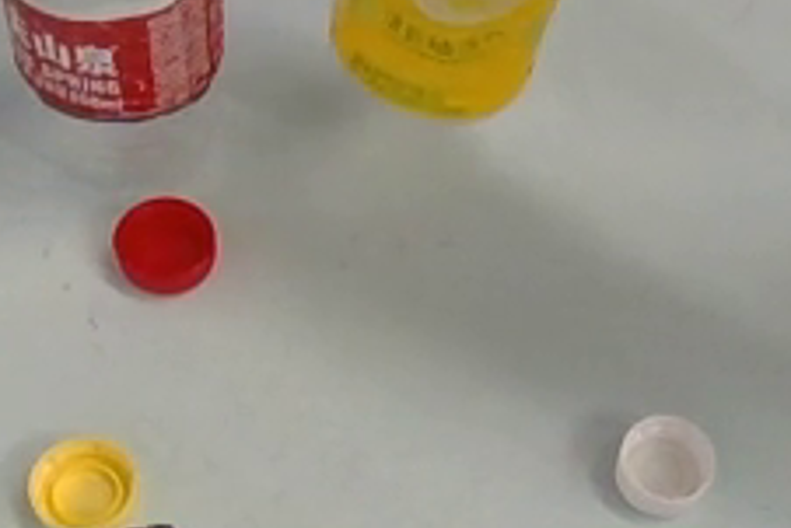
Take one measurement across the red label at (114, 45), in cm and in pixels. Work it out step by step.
Actual span: about 6.0 cm
Edges: (16, 52), (222, 39)
Span in the image = sqrt((222 - 16)^2 + (52 - 39)^2) = 206 px
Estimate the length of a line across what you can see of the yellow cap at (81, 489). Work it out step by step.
Actual span: about 3.0 cm
Edges: (29, 489), (134, 489)
Span in the image = 134 - 29 = 105 px
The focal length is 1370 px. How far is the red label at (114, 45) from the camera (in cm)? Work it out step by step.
Distance = focal length * actual span / span in the image = 1370 * 6.0 / 206 = 39.9 cm
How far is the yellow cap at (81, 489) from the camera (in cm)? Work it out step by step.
Distance = focal length * actual span / span in the image = 1370 * 3.0 / 105 = 39.1 cm
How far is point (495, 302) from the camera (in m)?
0.470
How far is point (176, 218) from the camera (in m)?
0.451
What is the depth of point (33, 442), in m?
0.414
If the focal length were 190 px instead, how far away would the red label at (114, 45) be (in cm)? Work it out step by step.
Distance = focal length * actual span / span in the image = 190 * 6.0 / 206 = 5.5 cm
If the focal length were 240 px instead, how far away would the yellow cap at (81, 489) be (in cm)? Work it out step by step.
Distance = focal length * actual span / span in the image = 240 * 3.0 / 105 = 6.9 cm
